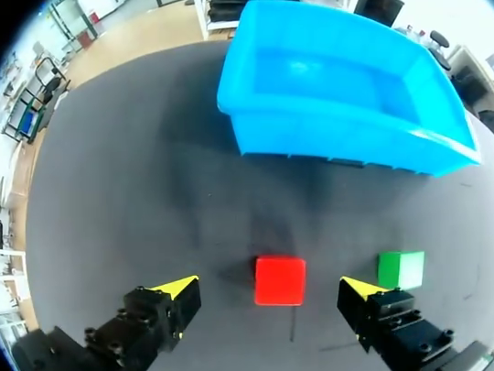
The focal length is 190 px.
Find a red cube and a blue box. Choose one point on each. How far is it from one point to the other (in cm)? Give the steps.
Red cube: at (280, 280), depth ≈ 10.7 cm
Blue box: at (333, 136), depth ≈ 11.3 cm
Difference in the image plane ≈ 9.5 cm
Depth difference = 11.3 - 10.7 = 0.6 cm
Total distance = √(difference in the image plane² + depth difference²) = √(9.5² + 0.6²) = 9.5 cm
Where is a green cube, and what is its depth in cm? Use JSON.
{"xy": [402, 270], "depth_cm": 11.2}
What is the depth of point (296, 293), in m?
0.11
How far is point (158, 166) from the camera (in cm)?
14.9
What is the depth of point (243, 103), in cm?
8.2
